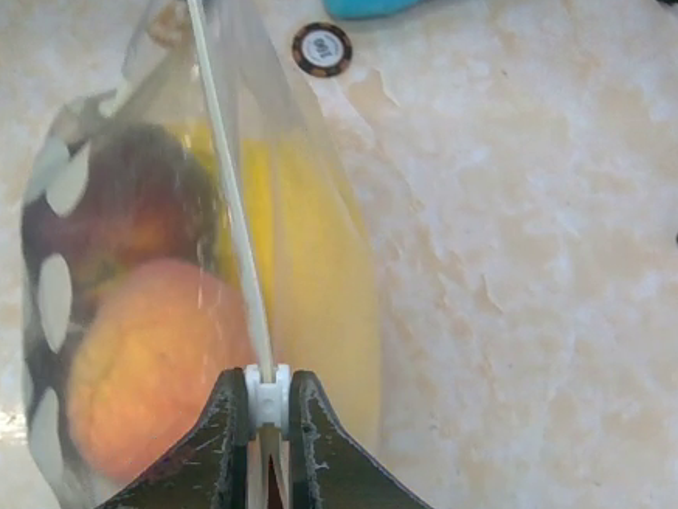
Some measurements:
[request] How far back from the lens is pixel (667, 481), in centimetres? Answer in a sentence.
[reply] The camera is separated from pixel (667, 481) by 40.0 centimetres.
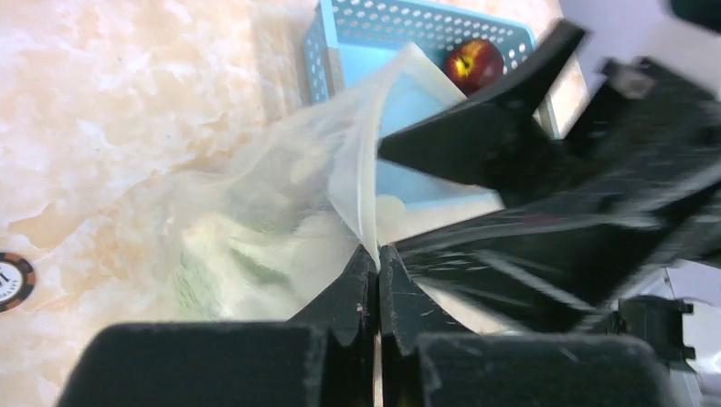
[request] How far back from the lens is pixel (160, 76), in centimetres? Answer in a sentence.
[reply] The camera is separated from pixel (160, 76) by 34.5 centimetres.
